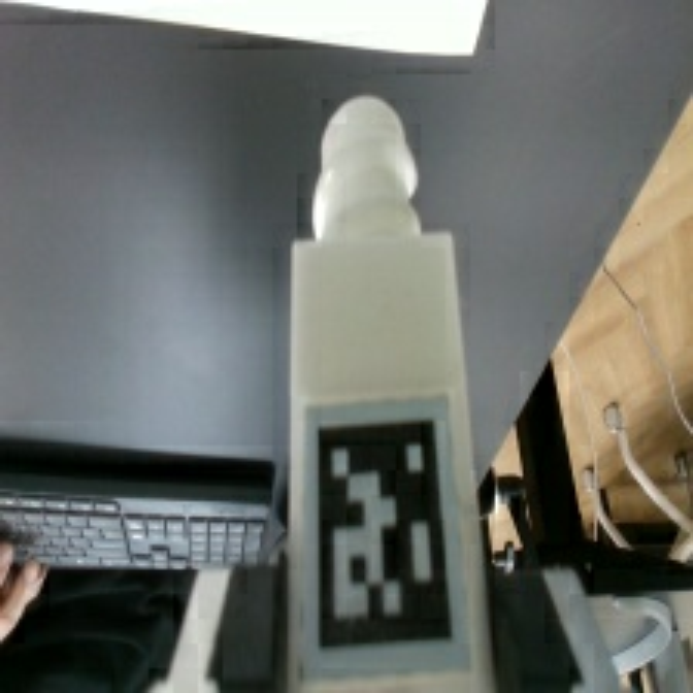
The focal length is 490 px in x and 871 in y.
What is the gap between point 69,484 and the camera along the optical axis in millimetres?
438

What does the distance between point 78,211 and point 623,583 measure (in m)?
0.801

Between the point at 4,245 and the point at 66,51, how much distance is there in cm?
11.0

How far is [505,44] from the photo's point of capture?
25.4 centimetres

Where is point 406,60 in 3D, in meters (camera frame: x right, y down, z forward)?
(0.029, -0.082, 0.255)

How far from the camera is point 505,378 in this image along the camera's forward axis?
0.424 meters

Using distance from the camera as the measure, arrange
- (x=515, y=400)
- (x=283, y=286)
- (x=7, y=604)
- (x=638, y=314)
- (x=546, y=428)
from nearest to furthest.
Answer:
(x=283, y=286), (x=515, y=400), (x=7, y=604), (x=546, y=428), (x=638, y=314)

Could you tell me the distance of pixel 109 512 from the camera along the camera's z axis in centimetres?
45.4

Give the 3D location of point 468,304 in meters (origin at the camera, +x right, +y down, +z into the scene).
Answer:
(0.088, -0.015, 0.365)

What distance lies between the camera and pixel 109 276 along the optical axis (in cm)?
32.5

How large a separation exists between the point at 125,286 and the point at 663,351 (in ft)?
6.756

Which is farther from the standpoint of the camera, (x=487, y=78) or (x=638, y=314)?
(x=638, y=314)

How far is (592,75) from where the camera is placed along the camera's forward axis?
267mm

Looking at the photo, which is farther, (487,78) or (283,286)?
(283,286)

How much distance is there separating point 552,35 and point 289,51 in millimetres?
135

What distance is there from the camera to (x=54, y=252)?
0.310 m

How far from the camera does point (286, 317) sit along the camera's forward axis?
35.9 cm

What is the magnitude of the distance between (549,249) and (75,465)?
1.374 ft

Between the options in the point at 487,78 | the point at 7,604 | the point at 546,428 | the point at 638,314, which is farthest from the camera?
the point at 638,314

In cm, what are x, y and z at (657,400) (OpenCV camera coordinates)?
(128.5, 14.1, 206.0)

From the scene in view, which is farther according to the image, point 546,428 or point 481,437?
point 546,428

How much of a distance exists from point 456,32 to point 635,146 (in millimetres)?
147

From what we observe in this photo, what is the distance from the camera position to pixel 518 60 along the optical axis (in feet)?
0.852
